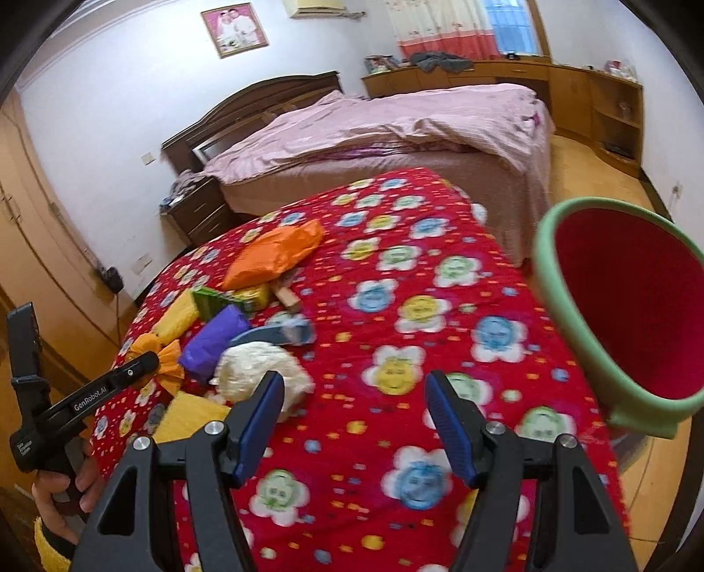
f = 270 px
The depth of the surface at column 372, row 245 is 27.5 centimetres.
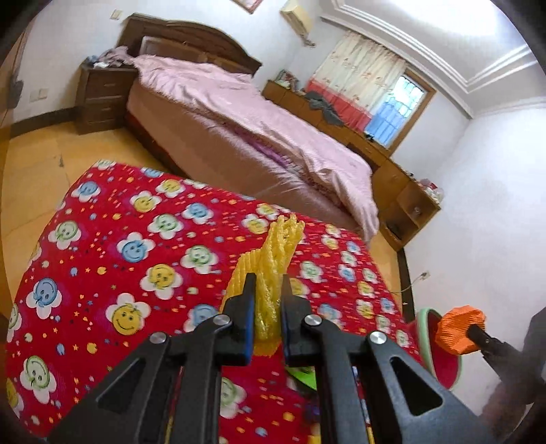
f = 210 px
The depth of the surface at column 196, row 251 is 22.5 centimetres.
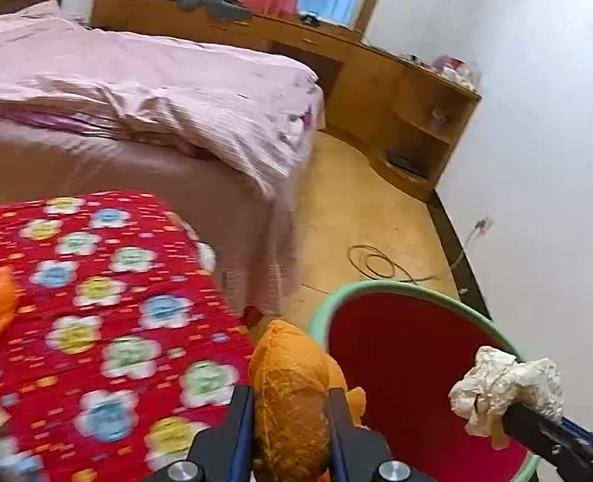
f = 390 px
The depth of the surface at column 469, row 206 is 185.2 centimetres.
